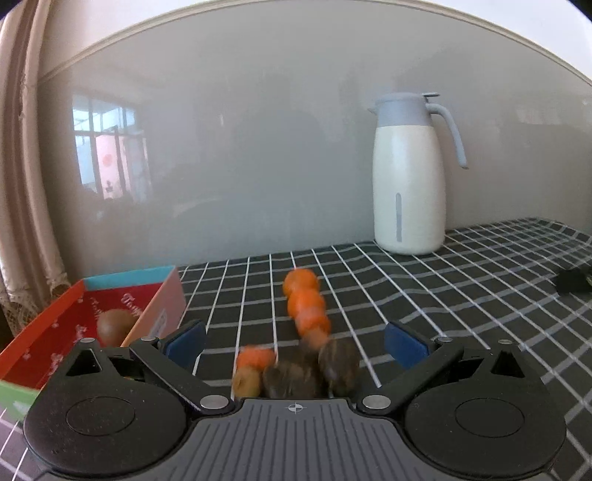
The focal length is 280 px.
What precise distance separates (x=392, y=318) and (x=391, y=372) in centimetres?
8.2

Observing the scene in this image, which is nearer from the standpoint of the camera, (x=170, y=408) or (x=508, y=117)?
(x=170, y=408)

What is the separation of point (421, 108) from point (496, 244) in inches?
11.38

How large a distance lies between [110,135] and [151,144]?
0.361 ft

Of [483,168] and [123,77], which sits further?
[483,168]

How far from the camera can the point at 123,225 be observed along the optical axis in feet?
1.66

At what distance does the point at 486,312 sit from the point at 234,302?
0.31 meters

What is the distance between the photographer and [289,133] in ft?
1.58

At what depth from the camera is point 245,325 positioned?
0.30 m

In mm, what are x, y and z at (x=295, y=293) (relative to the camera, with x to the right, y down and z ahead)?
(0, 41, 294)

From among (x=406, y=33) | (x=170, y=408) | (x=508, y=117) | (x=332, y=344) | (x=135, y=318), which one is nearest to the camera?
(x=170, y=408)

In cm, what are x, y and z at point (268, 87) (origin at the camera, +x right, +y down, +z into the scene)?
(-5.1, -31.6, 45.2)

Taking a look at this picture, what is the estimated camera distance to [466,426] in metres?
0.04

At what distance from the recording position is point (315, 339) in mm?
221

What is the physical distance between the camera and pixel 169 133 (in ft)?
1.52

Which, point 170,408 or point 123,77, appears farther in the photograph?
point 123,77

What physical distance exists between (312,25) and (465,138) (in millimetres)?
409

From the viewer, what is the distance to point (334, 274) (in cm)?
40.6

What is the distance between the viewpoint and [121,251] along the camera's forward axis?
52.2 cm

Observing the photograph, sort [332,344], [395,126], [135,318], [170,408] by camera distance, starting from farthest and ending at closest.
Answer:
1. [395,126]
2. [135,318]
3. [332,344]
4. [170,408]

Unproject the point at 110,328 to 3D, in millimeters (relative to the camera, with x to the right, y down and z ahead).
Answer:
(-193, 77, 234)

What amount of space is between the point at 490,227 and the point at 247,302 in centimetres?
55.6

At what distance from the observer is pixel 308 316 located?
25.9 cm
